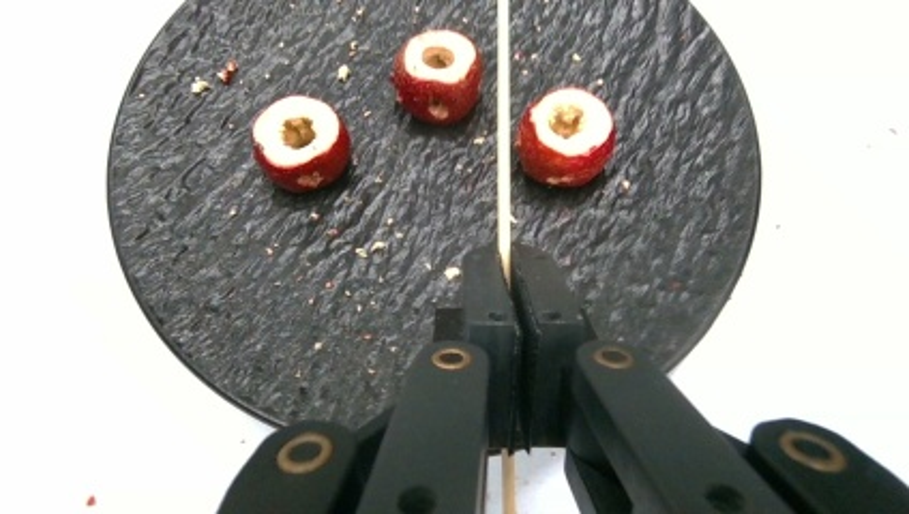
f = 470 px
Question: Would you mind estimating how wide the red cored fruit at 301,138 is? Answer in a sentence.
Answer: The real width of the red cored fruit at 301,138 is roughly 2.8 cm.

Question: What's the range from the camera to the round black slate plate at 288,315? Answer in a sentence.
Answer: In this image, the depth of the round black slate plate at 288,315 is roughly 13.6 cm.

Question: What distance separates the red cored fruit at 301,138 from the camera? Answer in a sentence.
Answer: The distance from the camera to the red cored fruit at 301,138 is 15.3 cm.

